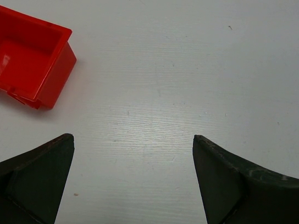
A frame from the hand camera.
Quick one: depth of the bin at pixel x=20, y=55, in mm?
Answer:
381 mm
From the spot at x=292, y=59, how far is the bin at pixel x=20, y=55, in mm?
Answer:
500 mm
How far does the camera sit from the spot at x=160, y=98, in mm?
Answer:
375 mm
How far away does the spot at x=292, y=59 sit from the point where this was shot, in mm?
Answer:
410 mm
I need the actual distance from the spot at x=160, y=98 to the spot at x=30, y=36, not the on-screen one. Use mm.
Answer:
242 mm
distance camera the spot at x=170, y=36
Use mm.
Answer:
411 mm
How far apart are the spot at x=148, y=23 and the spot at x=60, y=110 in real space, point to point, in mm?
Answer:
232 mm
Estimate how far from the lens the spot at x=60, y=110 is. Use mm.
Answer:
359 mm
